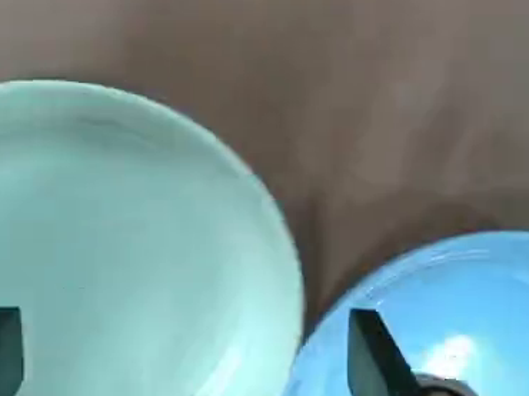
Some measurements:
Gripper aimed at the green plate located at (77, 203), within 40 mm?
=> No
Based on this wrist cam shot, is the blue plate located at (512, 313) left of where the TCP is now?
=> No
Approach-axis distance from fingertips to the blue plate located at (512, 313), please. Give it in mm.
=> 104 mm
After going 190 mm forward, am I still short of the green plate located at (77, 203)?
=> No
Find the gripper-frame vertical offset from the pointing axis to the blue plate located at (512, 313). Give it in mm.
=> 47 mm down
